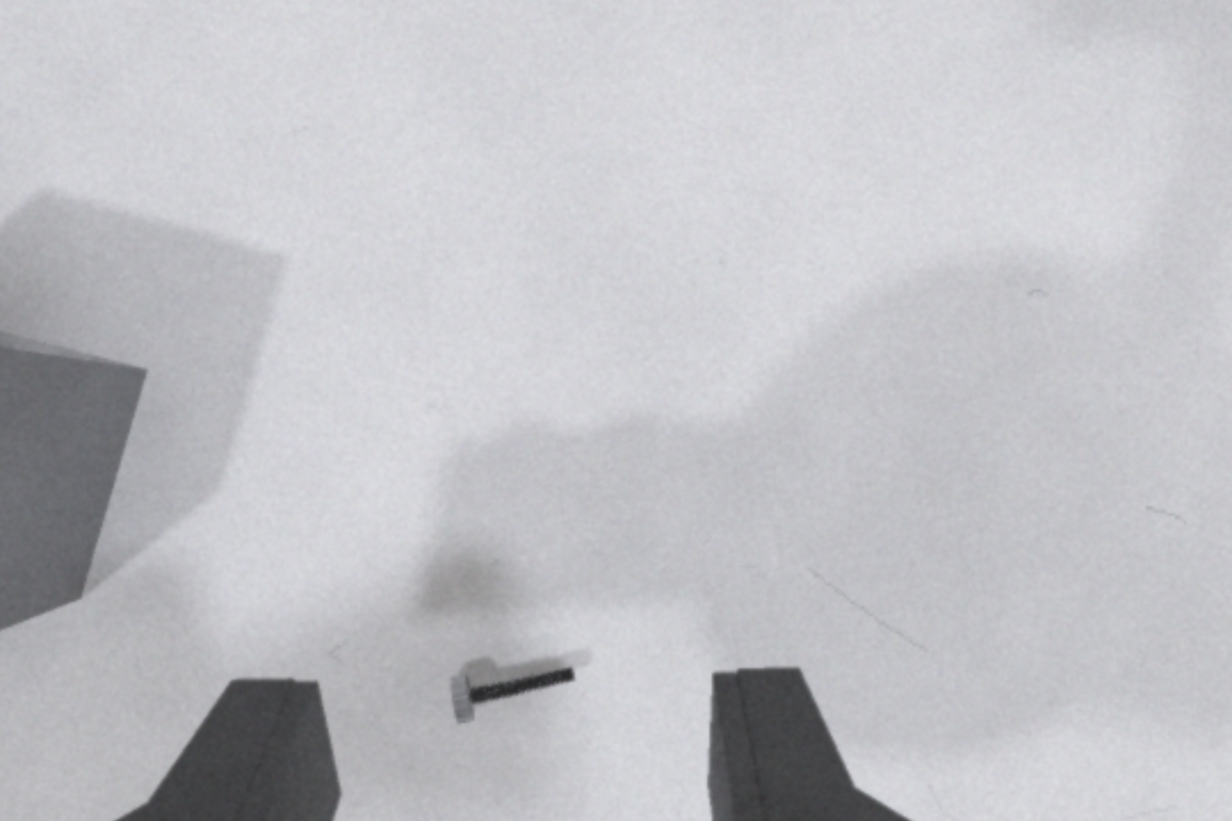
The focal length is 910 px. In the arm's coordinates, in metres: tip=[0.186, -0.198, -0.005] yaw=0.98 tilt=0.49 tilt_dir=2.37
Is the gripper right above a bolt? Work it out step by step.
Bolt: at (500, 689)
Going straight down, the gripper lands at: (521, 624)
Gap right in the image ≈ -0.002 m
Gap up in the image ≈ -0.009 m
Image right, in the arm's axes = (cos(yaw), sin(yaw)) = (cos(0.98), sin(0.98)) = (0.557, 0.830)
Image up, in the arm's axes = (-sin(yaw), cos(yaw)) = (-0.830, 0.557)
Move = gap right · image right + gap up · image up = -0.002 · (0.557, 0.830) + (-0.009) · (-0.830, 0.557) = (0.006, -0.007) m
Target = tip + move = (0.186, -0.198) + (0.006, -0.007) = (0.192, -0.205) m
Length of the move = √(0.006² + (-0.007)²) = 0.009 m
Lined up (within 0.02 m)? 0.009 < 0.02, so yes
